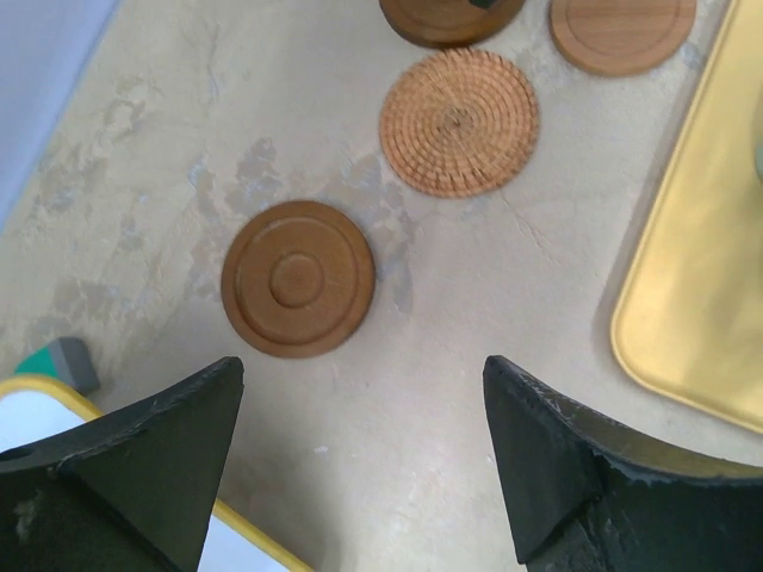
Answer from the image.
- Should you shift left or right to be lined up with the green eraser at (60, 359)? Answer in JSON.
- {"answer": "left"}
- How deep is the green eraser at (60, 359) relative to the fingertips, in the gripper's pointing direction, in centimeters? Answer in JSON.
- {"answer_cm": 10.8}
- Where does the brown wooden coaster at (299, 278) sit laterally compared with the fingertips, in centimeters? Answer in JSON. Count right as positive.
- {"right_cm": -5.1}
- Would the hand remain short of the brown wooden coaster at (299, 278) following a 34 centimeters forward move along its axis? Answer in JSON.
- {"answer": false}
